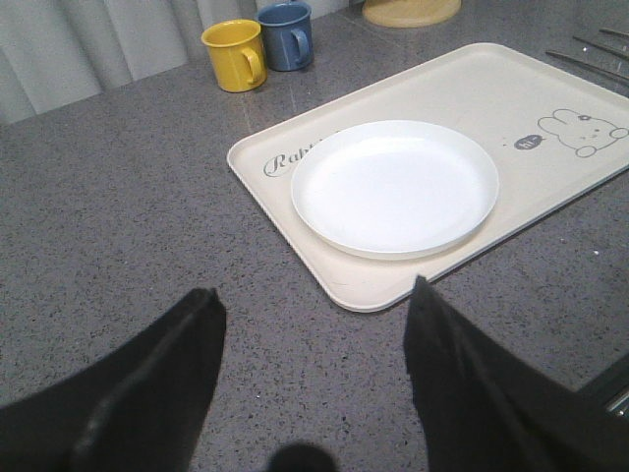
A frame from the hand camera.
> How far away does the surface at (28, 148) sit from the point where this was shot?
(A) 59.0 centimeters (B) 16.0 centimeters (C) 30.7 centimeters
(A) 59.0 centimeters
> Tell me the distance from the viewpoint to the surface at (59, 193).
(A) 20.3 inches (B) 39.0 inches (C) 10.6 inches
(A) 20.3 inches
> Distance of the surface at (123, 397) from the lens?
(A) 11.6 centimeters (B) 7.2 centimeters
(B) 7.2 centimeters
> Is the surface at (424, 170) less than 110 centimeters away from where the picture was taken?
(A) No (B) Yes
(B) Yes
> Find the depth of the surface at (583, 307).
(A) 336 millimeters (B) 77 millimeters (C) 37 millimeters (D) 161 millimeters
(A) 336 millimeters
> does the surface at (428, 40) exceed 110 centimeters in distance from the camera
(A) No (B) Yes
(A) No
